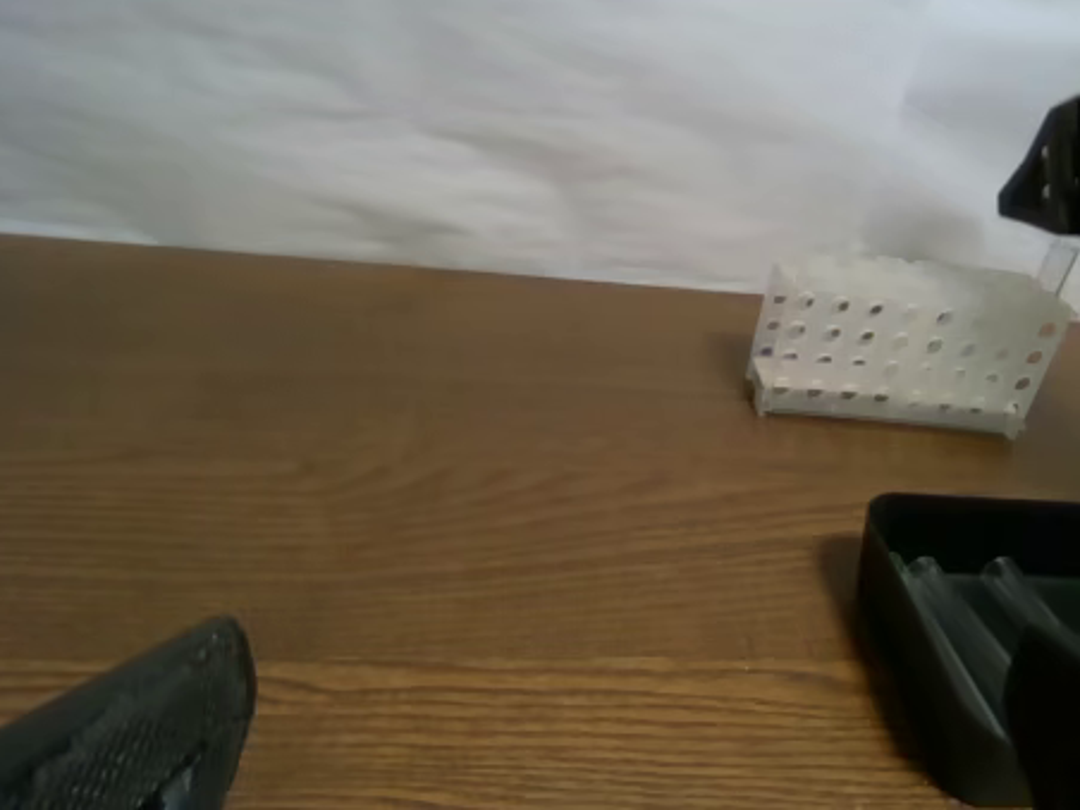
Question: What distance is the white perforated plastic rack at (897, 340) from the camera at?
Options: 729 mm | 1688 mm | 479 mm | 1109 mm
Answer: 479 mm

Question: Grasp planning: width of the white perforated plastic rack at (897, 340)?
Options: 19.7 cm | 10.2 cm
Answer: 10.2 cm

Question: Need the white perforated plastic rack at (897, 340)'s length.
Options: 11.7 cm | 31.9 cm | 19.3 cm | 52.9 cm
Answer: 19.3 cm

